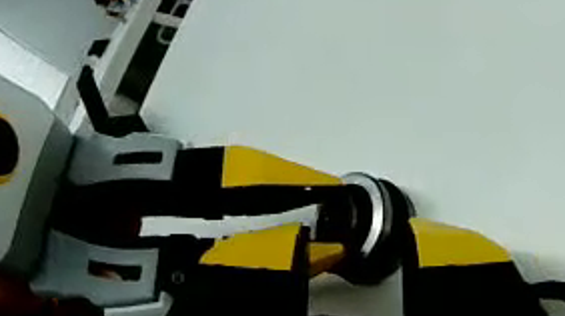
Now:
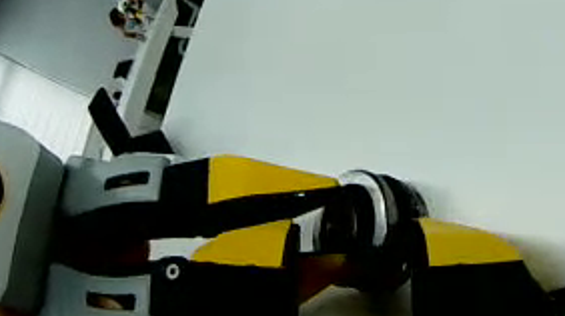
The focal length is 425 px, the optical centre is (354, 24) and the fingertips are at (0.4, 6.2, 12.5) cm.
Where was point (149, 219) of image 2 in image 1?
[159, 195]
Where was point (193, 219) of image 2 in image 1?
[201, 199]
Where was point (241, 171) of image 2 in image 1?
[255, 161]
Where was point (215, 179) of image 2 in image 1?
[229, 166]
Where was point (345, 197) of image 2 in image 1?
[347, 194]
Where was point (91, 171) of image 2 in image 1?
[100, 145]
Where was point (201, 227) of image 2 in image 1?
[206, 208]
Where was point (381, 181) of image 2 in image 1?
[380, 184]
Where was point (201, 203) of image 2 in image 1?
[213, 186]
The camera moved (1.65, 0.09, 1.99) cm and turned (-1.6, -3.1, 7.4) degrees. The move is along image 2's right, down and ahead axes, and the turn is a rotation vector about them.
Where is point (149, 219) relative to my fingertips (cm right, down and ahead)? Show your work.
Same point in image 1: (159, 195)
Lens distortion: too large to triangulate
Estimated depth ~ 13.9 cm
Right of the camera ~ -8.0 cm
Down from the camera ~ 7.6 cm
Offset = (right, down, depth) - fingertips = (-8.0, 7.6, 13.9) - (0.4, 6.2, 12.5) = (-8.4, 1.4, 1.4) cm
Between the fingers? no
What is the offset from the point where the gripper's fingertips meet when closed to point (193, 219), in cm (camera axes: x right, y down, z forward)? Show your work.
Same point in image 1: (201, 199)
Lens distortion: too large to triangulate
Estimated depth ~ 13.8 cm
Right of the camera ~ -6.0 cm
Down from the camera ~ 7.2 cm
Offset = (right, down, depth) - fingertips = (-6.0, 7.2, 13.8) - (0.4, 6.2, 12.5) = (-6.4, 1.0, 1.3) cm
Between the fingers? no
